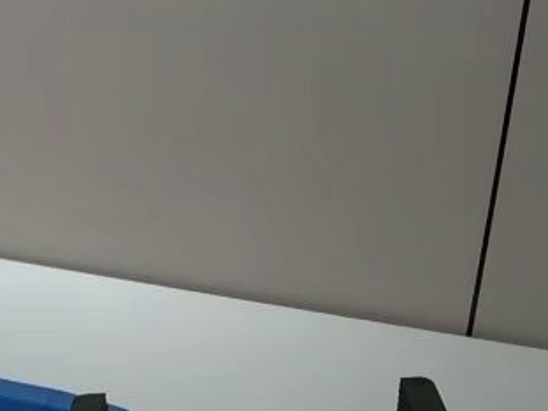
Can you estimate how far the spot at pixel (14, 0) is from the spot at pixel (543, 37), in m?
0.421m
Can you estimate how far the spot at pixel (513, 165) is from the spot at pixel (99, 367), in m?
0.344m
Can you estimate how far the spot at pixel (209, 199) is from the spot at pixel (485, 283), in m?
0.239m
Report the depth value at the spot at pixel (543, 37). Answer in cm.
49.2cm
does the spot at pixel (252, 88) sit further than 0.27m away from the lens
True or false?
true
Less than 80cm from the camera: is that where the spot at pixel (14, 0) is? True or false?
true
